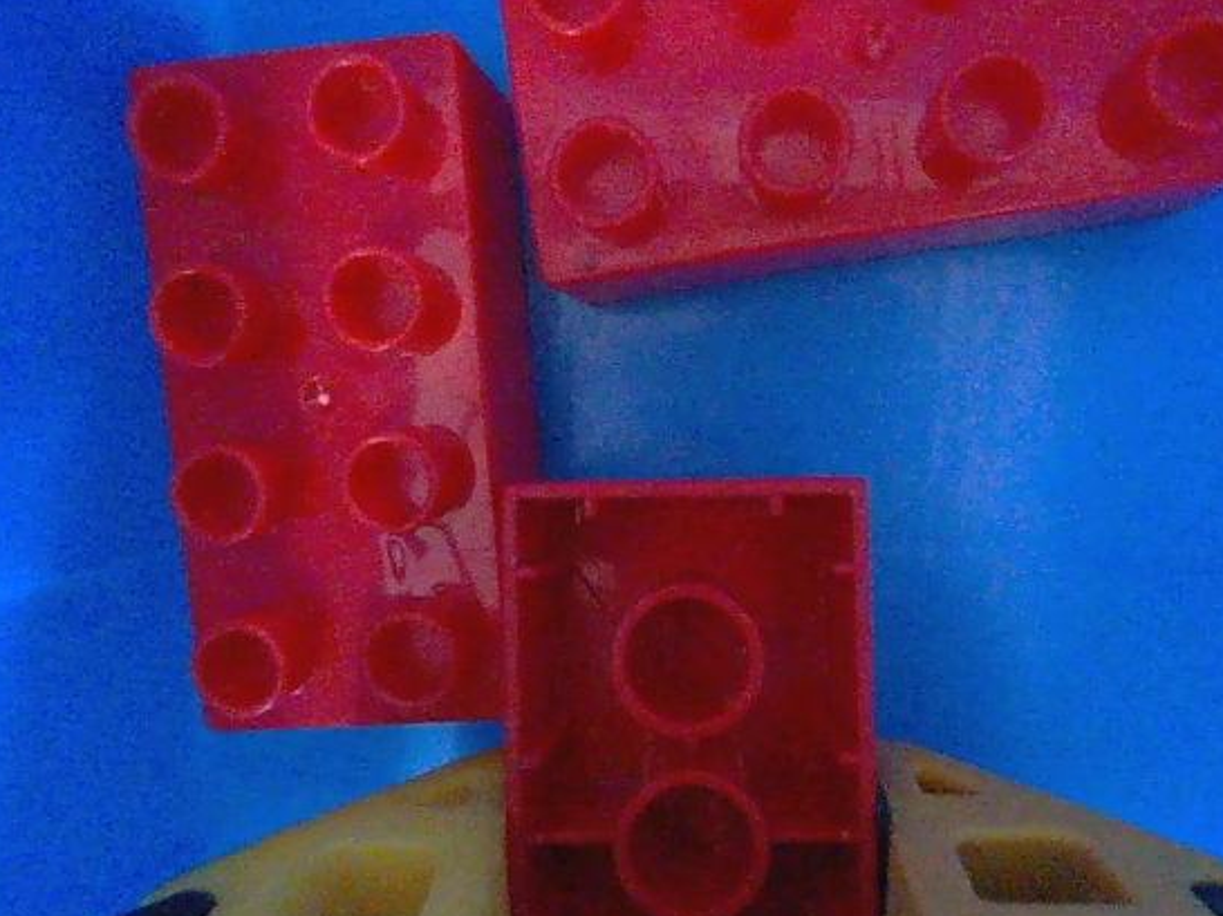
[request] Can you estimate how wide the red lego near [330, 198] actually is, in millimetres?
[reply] ~35 millimetres.
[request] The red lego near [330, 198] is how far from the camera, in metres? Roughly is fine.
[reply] ~0.08 metres.
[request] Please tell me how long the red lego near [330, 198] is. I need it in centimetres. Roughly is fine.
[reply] ~6 centimetres.
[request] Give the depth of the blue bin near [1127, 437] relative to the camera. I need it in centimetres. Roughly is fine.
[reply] ~10 centimetres.
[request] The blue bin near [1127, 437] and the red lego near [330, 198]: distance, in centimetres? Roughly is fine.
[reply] ~9 centimetres.
